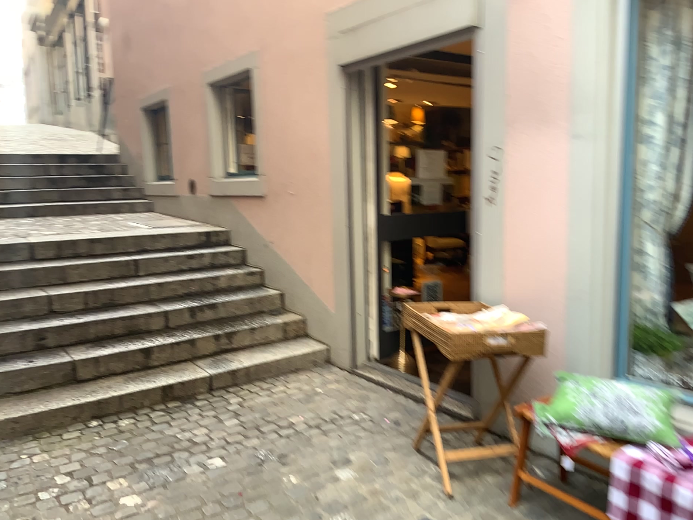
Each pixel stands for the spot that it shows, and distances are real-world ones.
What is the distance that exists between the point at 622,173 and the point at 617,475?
1355 millimetres

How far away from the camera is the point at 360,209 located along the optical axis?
420 centimetres

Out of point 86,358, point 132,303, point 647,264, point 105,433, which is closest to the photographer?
point 647,264

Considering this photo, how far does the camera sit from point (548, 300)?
2937 mm

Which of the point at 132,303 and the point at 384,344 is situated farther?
the point at 132,303

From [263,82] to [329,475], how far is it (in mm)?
3286

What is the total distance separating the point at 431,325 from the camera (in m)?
2.65

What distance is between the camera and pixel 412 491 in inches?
106

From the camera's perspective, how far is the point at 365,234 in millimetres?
4197

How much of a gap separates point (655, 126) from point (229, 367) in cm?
290

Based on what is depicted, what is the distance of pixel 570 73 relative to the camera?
8.92 ft

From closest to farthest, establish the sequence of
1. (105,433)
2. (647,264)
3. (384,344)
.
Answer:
(647,264)
(105,433)
(384,344)

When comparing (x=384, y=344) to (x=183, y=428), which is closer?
(x=183, y=428)

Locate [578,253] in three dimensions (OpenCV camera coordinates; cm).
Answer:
(106, -3, 272)

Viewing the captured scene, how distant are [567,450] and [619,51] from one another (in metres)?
1.69

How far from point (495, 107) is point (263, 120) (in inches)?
94.6

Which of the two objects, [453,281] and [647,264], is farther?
[453,281]

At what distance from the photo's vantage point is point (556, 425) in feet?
7.68

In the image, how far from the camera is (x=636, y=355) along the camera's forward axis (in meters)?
2.80

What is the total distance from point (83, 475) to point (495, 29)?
9.87 ft

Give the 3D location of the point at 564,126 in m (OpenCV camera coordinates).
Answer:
(1.02, -0.63, 2.78)

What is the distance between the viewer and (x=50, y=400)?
137 inches

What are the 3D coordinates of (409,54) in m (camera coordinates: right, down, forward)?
(0.38, -1.25, 3.59)
